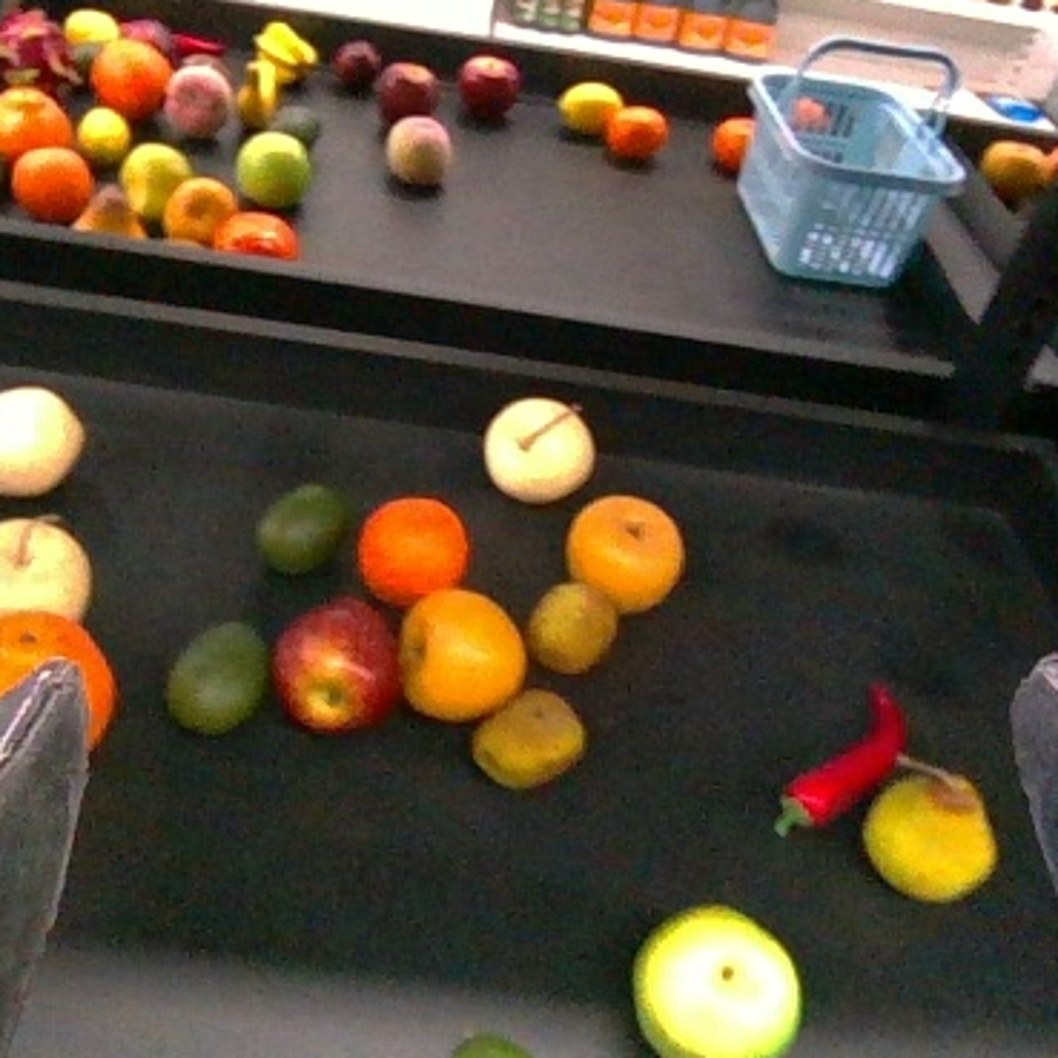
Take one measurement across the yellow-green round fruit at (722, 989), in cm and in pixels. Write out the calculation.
Physical size: about 8.5 cm
Edges: (657, 1055), (774, 938)
Apparent size = sqrt((774 - 657)^2 + (1055 - 938)^2) = 165 px
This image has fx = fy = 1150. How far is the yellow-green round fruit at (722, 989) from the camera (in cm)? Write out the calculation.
Distance = focal length * physical size / apparent size = 1150 * 8.5 / 165 = 59.2 cm
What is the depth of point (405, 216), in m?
1.347
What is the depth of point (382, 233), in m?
1.305
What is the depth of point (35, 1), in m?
1.626
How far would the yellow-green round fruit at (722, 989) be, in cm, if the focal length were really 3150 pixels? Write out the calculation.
Distance = focal length * physical size / apparent size = 3150 * 8.5 / 165 = 162.3 cm
